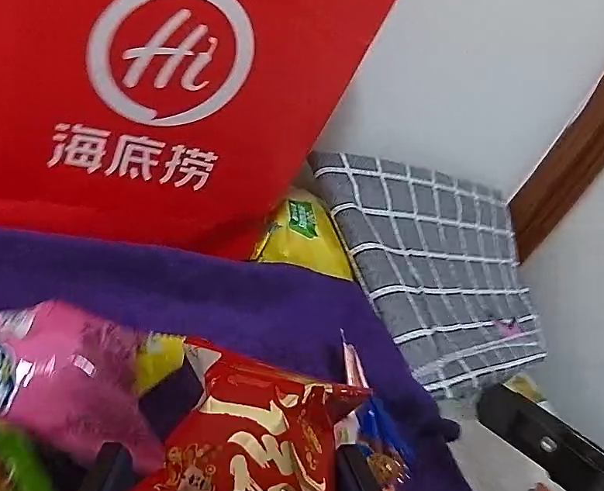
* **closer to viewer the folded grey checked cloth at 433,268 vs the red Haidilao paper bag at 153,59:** red Haidilao paper bag
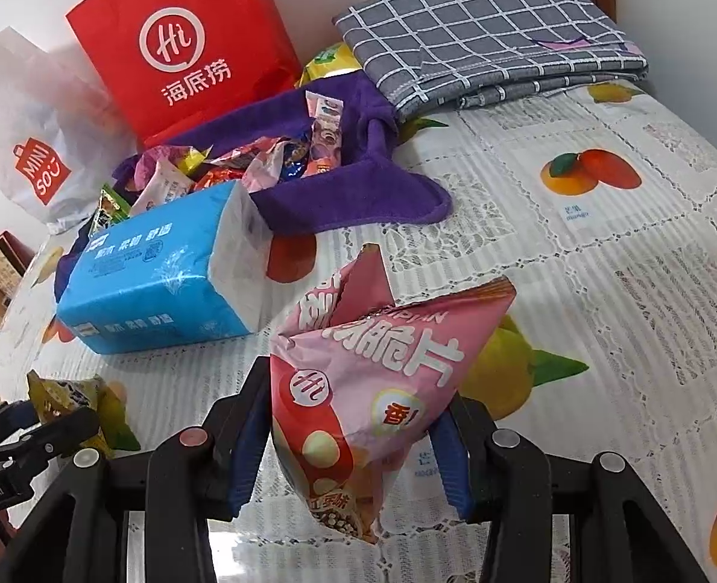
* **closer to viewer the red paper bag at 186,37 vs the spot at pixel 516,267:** spot at pixel 516,267
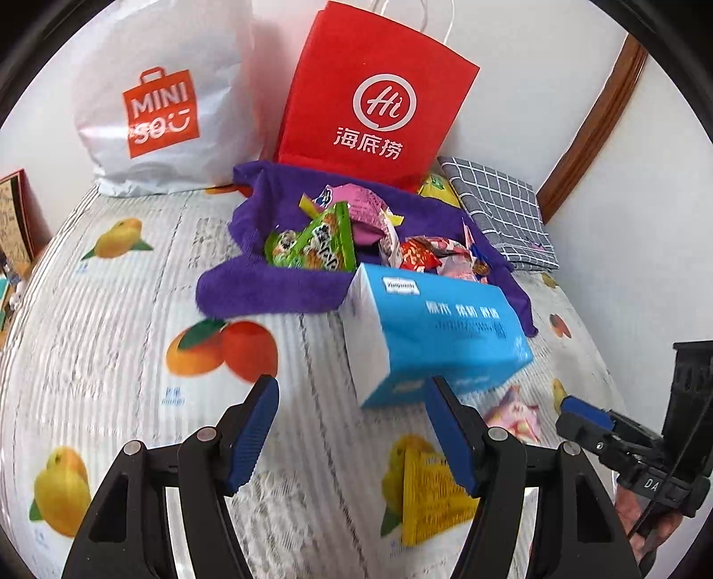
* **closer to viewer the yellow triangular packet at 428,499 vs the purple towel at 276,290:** yellow triangular packet
